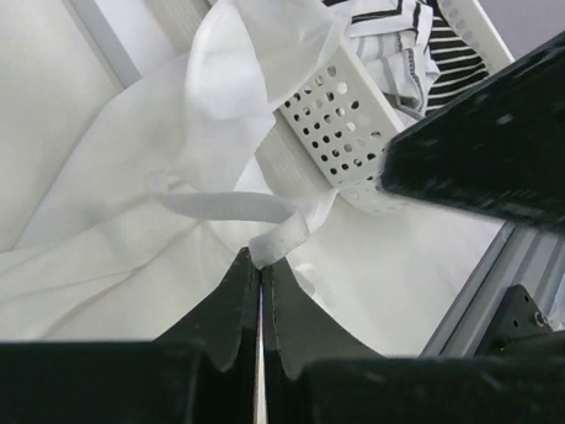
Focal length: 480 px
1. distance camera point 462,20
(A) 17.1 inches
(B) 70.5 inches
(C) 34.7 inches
(A)
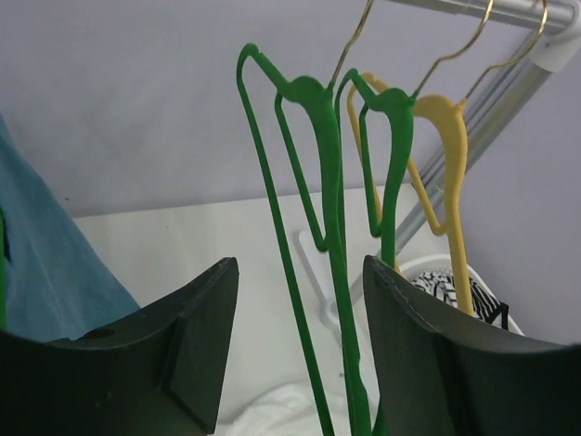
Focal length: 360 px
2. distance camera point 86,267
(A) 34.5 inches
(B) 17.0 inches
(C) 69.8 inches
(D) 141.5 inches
(B)
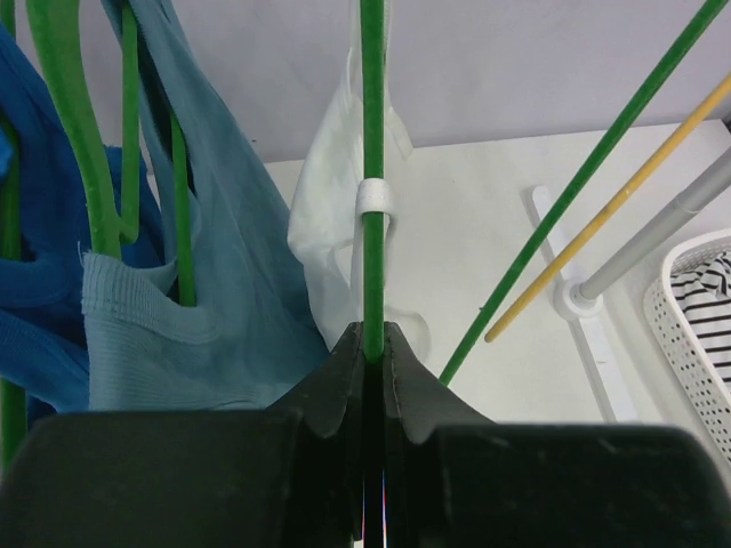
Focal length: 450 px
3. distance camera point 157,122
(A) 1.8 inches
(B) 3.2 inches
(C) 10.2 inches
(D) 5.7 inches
(C)
